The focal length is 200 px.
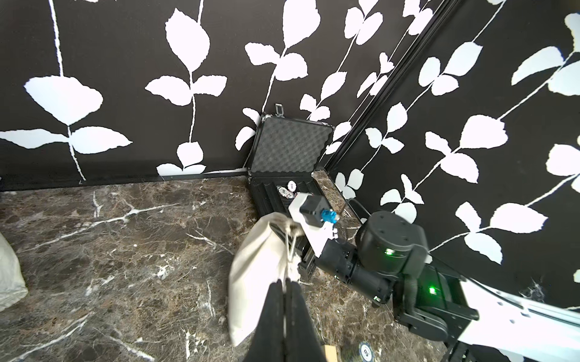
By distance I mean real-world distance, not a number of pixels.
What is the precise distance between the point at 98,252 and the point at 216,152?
36.1cm

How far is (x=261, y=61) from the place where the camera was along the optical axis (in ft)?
1.662

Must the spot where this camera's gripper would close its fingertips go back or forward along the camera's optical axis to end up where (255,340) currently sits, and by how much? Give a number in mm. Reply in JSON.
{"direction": "back", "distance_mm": 33}

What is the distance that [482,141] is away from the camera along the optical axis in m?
0.598

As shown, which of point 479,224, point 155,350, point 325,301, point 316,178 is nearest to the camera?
point 155,350

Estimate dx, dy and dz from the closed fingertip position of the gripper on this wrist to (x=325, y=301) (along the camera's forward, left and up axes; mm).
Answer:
(461, -111, -272)

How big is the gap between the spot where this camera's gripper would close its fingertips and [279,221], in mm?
257

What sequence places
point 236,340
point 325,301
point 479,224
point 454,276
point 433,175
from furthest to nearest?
point 433,175, point 479,224, point 325,301, point 236,340, point 454,276

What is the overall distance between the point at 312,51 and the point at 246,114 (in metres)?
0.242

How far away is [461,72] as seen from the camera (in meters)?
0.626

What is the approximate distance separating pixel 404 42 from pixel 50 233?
3.462ft

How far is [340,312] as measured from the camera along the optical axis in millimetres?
554

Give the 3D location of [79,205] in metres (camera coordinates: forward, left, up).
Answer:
(0.455, 0.461, -0.063)

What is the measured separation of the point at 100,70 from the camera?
378 millimetres

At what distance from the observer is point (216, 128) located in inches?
23.13

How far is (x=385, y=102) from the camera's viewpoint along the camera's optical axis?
819 millimetres

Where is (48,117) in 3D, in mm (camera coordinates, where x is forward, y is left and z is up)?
(391, 457, 106)

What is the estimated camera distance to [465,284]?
0.879ft

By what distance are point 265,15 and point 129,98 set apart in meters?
0.336

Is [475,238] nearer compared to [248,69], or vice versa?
[248,69]

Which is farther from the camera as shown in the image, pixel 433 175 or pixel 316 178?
pixel 316 178

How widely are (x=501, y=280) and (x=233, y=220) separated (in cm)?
79.4

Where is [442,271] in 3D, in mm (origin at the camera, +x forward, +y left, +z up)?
(283, -220, -126)

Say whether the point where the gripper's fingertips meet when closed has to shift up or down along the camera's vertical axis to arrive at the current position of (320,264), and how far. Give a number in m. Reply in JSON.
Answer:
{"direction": "down", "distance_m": 0.078}

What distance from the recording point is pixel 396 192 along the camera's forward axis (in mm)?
805

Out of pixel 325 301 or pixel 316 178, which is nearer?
pixel 325 301

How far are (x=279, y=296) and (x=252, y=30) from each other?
1.664 ft
